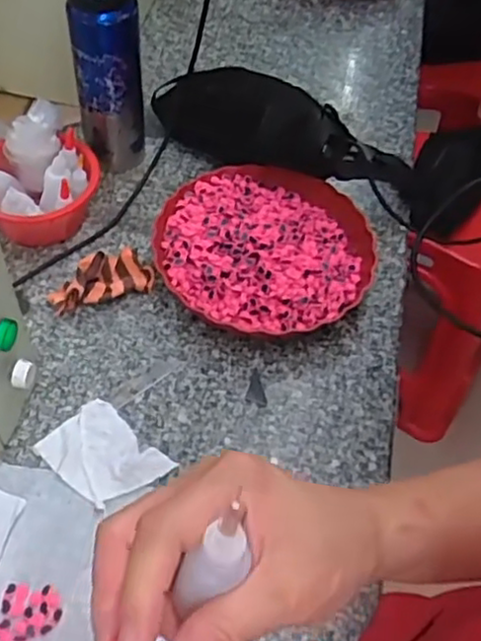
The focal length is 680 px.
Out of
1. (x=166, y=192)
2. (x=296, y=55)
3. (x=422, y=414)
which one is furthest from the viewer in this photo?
(x=422, y=414)

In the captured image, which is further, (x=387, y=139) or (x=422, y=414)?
(x=422, y=414)

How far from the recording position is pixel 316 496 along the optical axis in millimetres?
280

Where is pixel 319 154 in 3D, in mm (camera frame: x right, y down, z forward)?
(95, -201, 818)

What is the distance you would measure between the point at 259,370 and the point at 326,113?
0.328m

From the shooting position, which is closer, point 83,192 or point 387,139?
point 83,192

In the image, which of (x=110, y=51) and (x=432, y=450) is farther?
(x=432, y=450)

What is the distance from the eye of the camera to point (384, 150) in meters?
0.950

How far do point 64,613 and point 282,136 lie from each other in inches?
22.35

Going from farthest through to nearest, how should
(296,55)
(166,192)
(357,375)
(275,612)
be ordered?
1. (296,55)
2. (166,192)
3. (357,375)
4. (275,612)

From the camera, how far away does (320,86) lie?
102.3cm

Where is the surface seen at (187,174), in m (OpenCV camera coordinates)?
(-0.071, -0.195, 0.893)

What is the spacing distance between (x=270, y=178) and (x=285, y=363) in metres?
0.243

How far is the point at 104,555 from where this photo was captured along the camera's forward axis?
0.868 ft

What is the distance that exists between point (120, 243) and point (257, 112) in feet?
0.779

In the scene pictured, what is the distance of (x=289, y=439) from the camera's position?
0.687 metres

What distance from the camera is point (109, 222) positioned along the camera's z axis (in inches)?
32.97

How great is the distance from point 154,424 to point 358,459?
201 mm

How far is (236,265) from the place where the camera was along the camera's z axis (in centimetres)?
74.7

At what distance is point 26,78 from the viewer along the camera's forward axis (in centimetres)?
93.6

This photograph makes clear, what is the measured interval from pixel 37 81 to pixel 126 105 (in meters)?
0.217

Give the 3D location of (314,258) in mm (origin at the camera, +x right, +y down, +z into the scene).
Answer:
(82, -70, 768)

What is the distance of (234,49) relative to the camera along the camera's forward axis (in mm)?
1075
